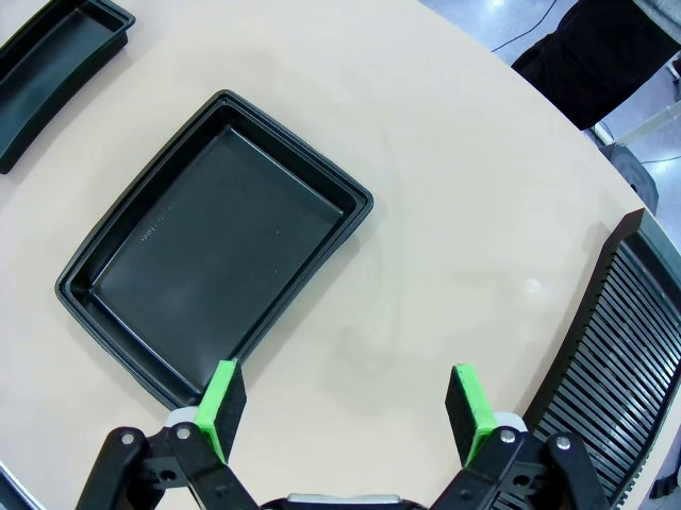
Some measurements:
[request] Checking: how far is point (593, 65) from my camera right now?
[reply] 0.669m
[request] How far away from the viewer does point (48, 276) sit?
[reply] 0.238m
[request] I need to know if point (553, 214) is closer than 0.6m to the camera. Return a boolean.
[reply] true
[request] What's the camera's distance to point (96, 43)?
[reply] 0.268m
